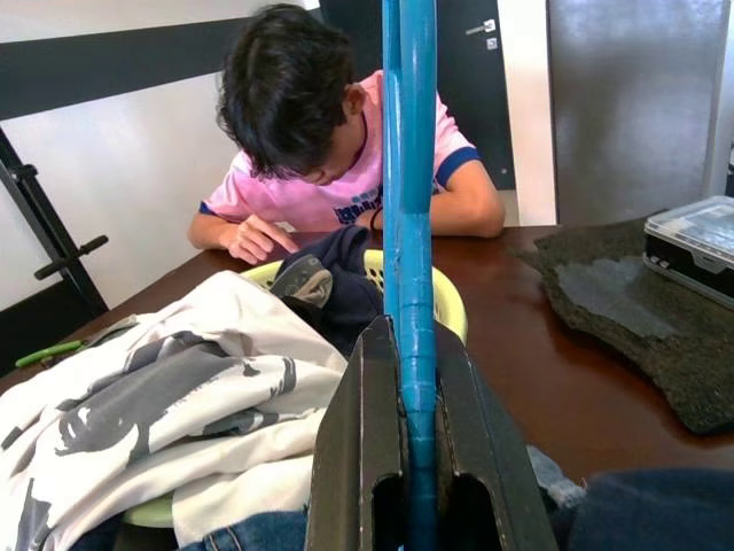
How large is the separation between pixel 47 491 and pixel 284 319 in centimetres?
16.3

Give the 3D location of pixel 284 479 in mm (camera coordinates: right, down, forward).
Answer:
(-40, 100, 220)

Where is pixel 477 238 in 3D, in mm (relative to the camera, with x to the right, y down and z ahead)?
(147, -41, 625)

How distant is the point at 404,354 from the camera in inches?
3.16

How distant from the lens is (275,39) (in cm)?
52.9

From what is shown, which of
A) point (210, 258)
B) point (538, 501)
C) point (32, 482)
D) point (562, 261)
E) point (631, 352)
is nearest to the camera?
point (538, 501)

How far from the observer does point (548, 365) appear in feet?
1.233

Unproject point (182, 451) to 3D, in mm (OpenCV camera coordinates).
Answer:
(-93, 91, 229)

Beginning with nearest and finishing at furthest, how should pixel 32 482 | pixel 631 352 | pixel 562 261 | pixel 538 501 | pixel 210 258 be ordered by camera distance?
pixel 538 501 → pixel 32 482 → pixel 631 352 → pixel 562 261 → pixel 210 258

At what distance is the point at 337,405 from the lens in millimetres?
77

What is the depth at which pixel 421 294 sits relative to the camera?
0.083 meters

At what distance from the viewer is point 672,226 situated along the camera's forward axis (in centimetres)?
42.6

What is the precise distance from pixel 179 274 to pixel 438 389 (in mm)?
785

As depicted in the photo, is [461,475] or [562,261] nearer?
[461,475]

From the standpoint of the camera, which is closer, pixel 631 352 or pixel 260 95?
pixel 631 352

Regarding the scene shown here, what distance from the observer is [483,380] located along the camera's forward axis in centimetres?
8.2

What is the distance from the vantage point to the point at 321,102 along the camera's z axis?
0.555 m

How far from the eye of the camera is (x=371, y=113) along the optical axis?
0.702 meters

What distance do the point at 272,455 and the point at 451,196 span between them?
0.497 meters

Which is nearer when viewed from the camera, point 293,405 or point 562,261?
point 293,405

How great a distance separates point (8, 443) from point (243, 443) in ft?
0.502

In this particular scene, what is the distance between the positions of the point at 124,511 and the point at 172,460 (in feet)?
0.108

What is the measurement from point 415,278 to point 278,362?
213 mm
